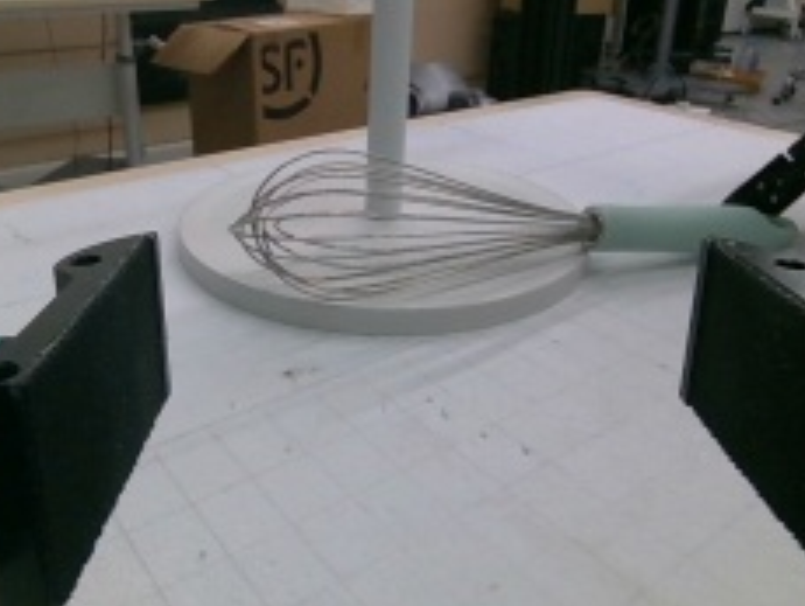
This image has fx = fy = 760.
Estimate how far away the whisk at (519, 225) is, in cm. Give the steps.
Real size ≈ 29.4 cm
Opposite edges: (232, 225), (792, 225)
Size in pixels = 792 − 232 = 560 px
Depth = focal length × real size / size in pixels = 760 × 29.4 / 560 = 39.9 cm
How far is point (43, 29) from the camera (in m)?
2.286
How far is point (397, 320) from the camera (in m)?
0.306
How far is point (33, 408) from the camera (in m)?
0.071
